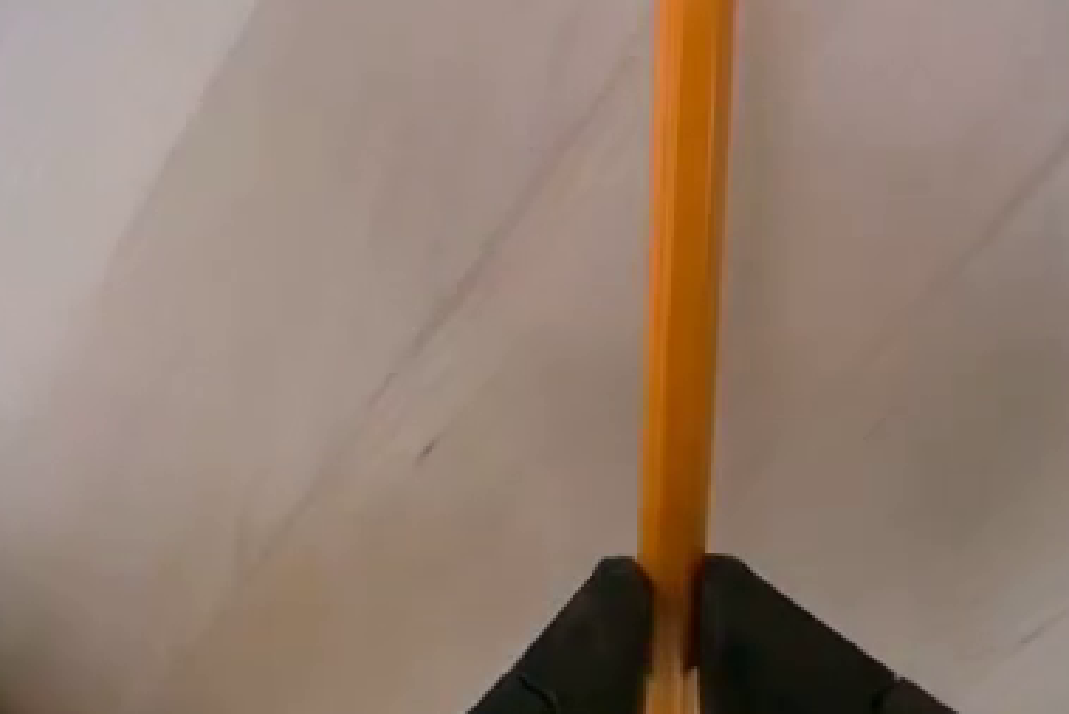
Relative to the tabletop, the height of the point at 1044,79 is 0 mm.
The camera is 116 mm above the tabletop.
